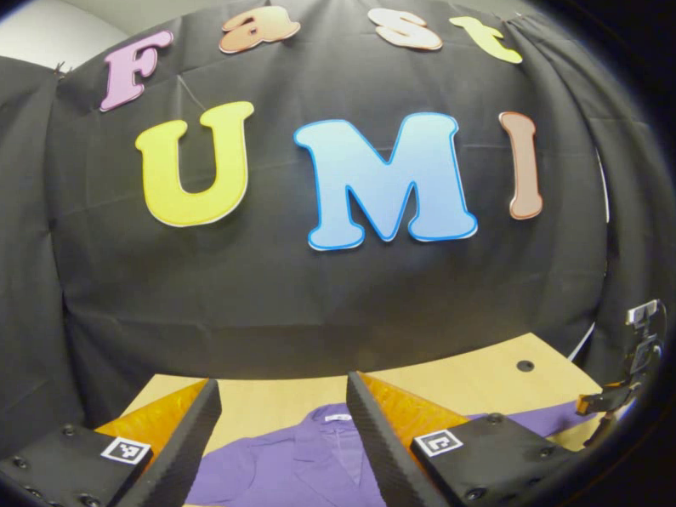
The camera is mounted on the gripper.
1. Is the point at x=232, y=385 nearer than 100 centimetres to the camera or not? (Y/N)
Y
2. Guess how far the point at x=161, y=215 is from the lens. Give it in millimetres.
That's 612 millimetres.
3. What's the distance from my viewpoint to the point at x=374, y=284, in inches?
It's about 26.6 inches away.
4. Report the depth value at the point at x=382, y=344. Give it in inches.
Approximately 28.0 inches.
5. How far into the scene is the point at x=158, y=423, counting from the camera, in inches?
2.8 inches, roughly.
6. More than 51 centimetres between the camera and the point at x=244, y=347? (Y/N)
Y
